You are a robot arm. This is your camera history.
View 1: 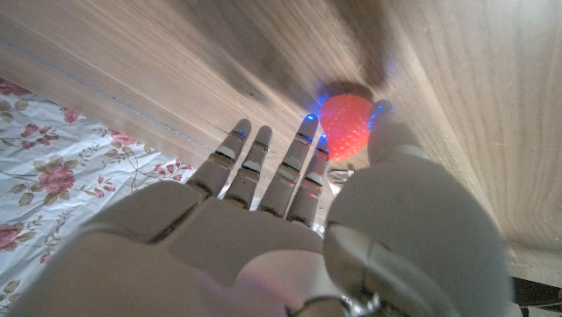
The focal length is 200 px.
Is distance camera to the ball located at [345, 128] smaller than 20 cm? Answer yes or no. Yes.
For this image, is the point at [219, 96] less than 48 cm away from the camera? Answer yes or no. Yes.
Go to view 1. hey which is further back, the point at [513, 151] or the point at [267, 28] The point at [513, 151] is the more distant one.
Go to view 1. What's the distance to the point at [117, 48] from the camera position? Estimated at 18.8 cm.
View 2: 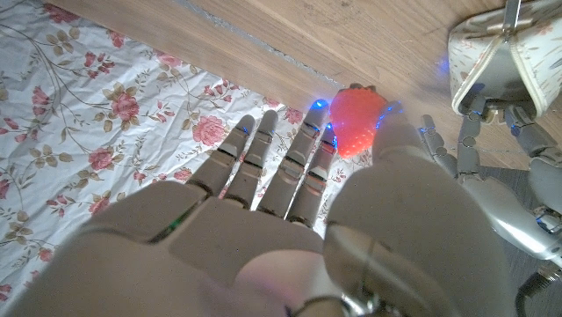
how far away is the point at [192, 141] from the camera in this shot Depth: 53.0 cm.
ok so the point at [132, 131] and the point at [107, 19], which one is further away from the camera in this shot the point at [132, 131]
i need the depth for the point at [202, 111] Roughly 53.2 cm from the viewpoint.
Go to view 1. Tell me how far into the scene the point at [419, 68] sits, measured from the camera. Roughly 11.4 cm.
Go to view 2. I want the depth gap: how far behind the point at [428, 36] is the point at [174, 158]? Around 30.5 cm, I think.
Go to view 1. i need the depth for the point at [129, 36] That's 16.7 cm.
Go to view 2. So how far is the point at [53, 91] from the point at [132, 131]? About 15.2 cm.
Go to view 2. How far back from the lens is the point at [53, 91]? Around 42.1 cm.
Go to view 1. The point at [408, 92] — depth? Somewhere near 13.1 cm.
